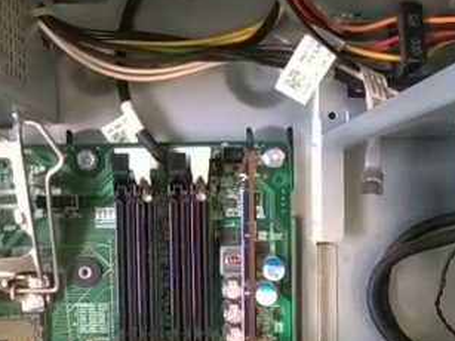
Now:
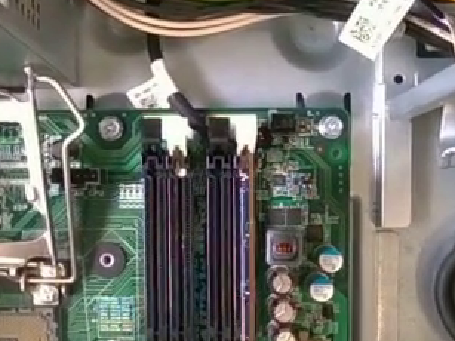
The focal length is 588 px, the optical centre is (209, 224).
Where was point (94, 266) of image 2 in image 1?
[73, 277]
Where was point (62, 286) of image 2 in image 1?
[47, 295]
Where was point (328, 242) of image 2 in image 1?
[273, 254]
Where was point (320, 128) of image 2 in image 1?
[265, 158]
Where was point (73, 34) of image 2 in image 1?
[53, 78]
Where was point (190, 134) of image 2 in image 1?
[154, 165]
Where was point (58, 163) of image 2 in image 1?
[42, 191]
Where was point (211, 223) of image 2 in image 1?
[173, 240]
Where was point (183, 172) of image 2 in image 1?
[148, 198]
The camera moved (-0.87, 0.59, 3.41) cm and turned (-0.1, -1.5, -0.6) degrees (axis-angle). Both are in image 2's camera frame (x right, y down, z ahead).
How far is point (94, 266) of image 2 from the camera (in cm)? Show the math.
Match in image 1: (73, 277)
Lens distortion: small
Corrected for the turn = (73, 277) rotated by (0.1, 1.5, 0.6) degrees = (89, 274)
Parallax in y = 274 - 266 = 8 px, too small to triangulate
Depth ≈ 19.5 cm
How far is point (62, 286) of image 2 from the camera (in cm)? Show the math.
Match in image 1: (47, 295)
Lens distortion: small
Corrected for the turn = (47, 295) rotated by (0.1, 1.5, 0.6) degrees = (63, 292)
Parallax in y = 292 - 286 = 6 px, too small to triangulate
Depth ≈ 19.3 cm
